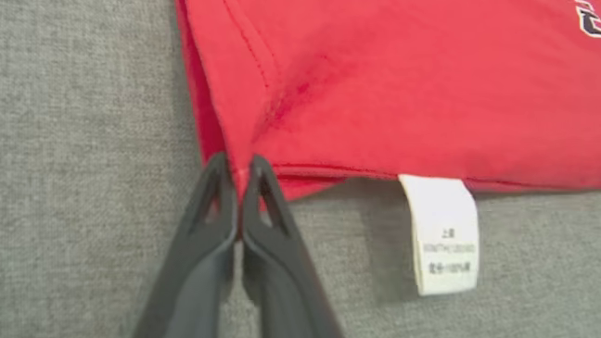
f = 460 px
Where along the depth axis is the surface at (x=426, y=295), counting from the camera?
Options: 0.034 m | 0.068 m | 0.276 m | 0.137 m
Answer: 0.137 m
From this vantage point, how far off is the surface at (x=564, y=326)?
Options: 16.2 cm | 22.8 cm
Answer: 16.2 cm
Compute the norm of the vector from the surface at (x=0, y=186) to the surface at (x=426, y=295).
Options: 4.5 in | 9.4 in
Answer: 4.5 in
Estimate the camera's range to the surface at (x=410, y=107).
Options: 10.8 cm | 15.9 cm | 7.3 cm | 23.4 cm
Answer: 15.9 cm
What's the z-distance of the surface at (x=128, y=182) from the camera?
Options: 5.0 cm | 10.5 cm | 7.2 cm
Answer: 10.5 cm
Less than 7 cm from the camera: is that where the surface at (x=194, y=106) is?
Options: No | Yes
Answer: No
